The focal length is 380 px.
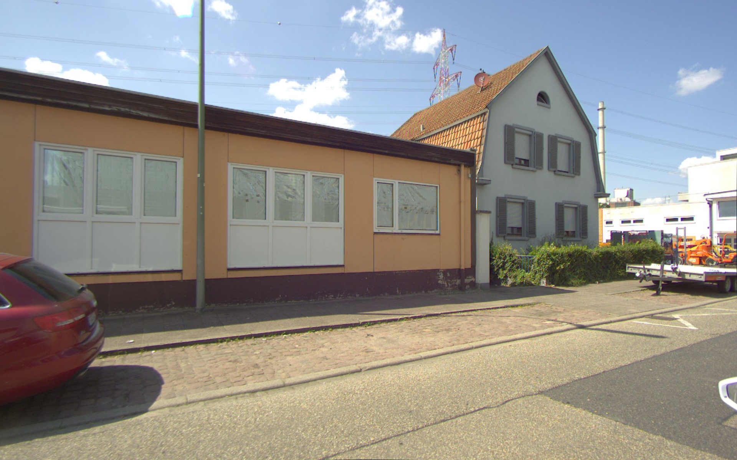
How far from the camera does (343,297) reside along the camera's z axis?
8.94 metres

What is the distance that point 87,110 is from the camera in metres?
6.74

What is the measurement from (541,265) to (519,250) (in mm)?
2356

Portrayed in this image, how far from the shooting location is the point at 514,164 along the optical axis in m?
17.0

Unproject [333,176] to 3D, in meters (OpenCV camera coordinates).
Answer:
(-0.93, -1.32, 9.31)

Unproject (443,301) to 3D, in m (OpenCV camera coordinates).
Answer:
(1.68, 1.53, 8.74)

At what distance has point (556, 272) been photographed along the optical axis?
13588 millimetres

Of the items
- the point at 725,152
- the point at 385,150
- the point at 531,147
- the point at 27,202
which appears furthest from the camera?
the point at 725,152

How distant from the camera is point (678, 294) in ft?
35.8

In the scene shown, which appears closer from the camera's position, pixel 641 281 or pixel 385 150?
pixel 385 150

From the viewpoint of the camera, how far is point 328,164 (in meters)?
9.18

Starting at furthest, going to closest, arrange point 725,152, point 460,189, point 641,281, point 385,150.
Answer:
point 725,152 > point 641,281 > point 460,189 > point 385,150

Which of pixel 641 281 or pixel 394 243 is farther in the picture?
pixel 641 281

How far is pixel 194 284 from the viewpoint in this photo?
7.24 meters

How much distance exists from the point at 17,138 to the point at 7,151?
238 millimetres

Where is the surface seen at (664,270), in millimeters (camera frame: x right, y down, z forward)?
(9328, 1155, 12036)

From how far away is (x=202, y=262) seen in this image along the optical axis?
25.2 feet

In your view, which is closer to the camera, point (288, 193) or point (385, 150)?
point (288, 193)

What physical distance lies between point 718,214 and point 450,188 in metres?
37.1

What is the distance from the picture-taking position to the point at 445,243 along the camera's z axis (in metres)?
11.1

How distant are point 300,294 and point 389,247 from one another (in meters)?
2.66

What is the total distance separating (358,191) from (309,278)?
245cm

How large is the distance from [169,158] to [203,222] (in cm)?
136
